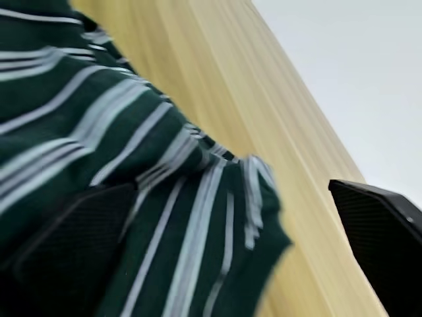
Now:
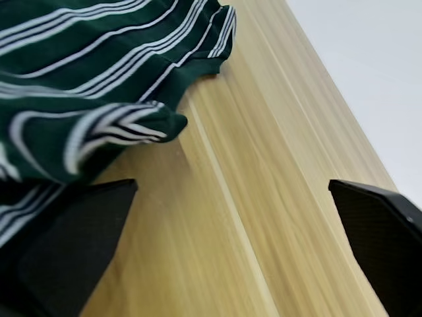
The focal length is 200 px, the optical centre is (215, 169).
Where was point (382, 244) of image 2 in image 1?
on the gripper
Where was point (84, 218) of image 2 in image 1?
on the gripper
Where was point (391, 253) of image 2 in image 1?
on the gripper
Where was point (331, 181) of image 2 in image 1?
on the gripper
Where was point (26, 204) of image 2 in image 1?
on the gripper
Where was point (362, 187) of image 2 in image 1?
on the gripper
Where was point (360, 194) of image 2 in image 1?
on the gripper
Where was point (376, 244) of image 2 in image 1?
on the gripper
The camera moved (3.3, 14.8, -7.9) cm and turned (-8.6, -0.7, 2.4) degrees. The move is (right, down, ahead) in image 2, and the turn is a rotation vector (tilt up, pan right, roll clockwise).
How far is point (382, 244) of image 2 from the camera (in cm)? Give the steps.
Same point in image 1: it moves with the camera, so can't triangulate
Depth ≈ 6.3 cm
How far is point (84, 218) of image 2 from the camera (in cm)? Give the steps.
Same point in image 1: it moves with the camera, so can't triangulate
Depth ≈ 6.3 cm
